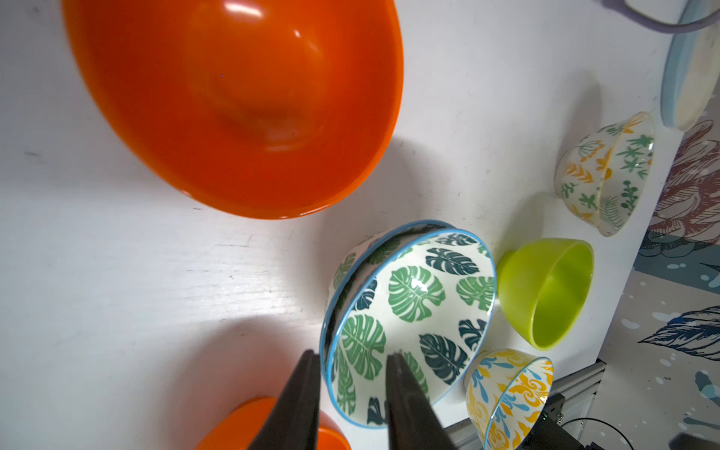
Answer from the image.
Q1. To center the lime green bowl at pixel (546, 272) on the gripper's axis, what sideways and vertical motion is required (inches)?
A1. 6.7 in right, then 2.1 in down

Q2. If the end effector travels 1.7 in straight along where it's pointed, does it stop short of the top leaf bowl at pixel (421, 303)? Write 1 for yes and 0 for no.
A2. 1

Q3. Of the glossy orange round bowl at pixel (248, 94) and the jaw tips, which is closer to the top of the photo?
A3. the glossy orange round bowl at pixel (248, 94)

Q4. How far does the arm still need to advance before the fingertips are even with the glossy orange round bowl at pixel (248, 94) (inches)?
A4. 3.1 in

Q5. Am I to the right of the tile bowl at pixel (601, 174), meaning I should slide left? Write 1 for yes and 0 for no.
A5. 0

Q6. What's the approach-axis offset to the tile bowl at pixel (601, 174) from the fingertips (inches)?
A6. 6.8 in

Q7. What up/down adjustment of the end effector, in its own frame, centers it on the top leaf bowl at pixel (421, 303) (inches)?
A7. 2.3 in down

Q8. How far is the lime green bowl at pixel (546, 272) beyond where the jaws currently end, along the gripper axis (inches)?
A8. 4.7 in

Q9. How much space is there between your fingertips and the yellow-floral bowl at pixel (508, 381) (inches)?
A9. 9.6 in

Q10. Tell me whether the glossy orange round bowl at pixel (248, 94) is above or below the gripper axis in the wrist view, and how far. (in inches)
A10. 3.3 in up

